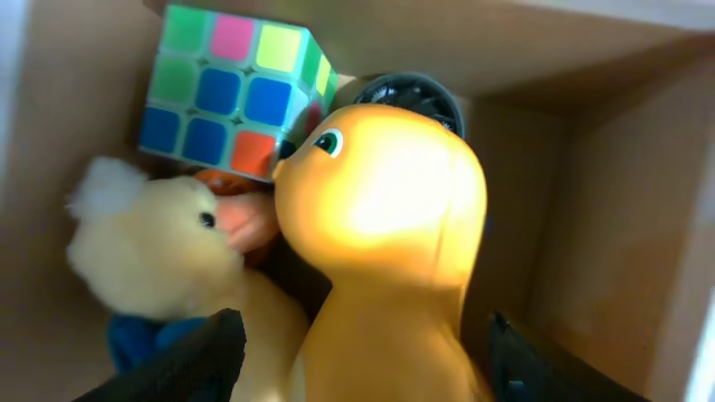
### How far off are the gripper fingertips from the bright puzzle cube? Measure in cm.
9.0

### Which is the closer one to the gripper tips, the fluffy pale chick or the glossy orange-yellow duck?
glossy orange-yellow duck

